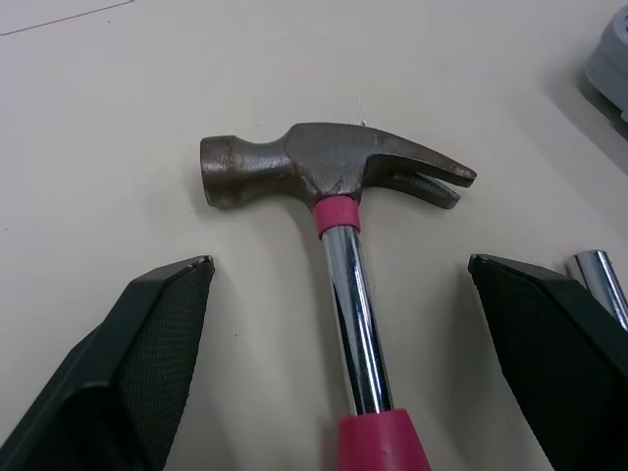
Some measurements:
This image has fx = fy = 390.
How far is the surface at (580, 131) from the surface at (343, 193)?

Approximately 3.6 in.

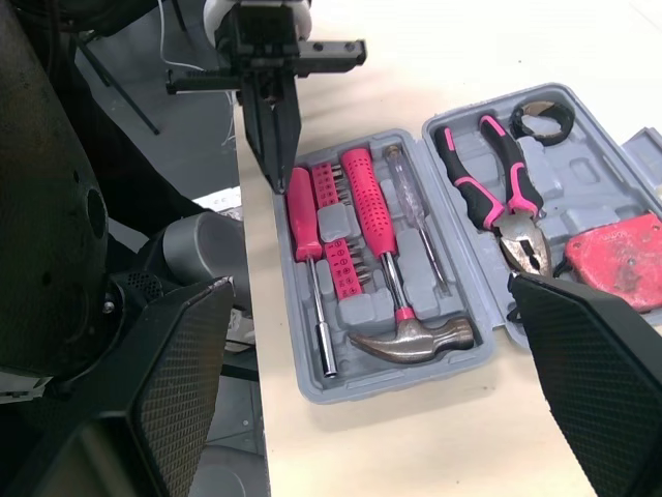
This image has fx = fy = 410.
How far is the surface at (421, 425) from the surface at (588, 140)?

Approximately 9.2 in.

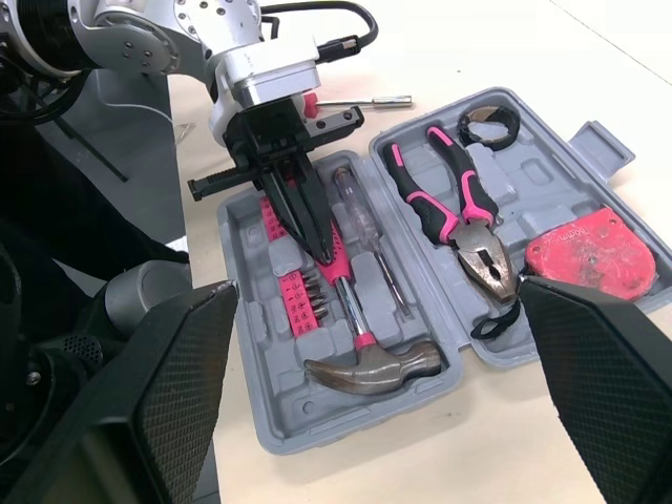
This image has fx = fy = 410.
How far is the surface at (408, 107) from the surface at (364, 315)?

Approximately 8.1 in.

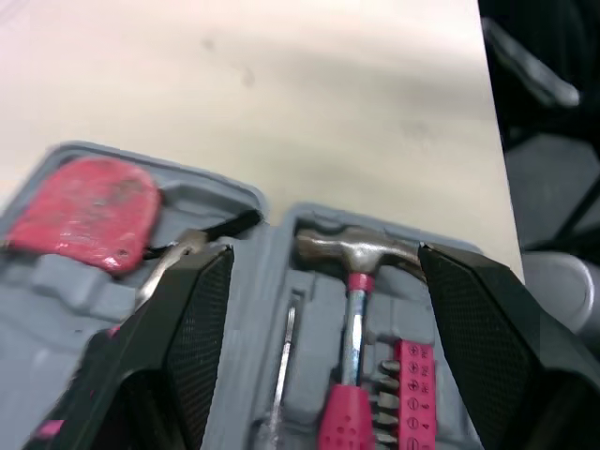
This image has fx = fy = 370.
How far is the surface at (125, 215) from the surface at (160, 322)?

Approximately 5.2 in.

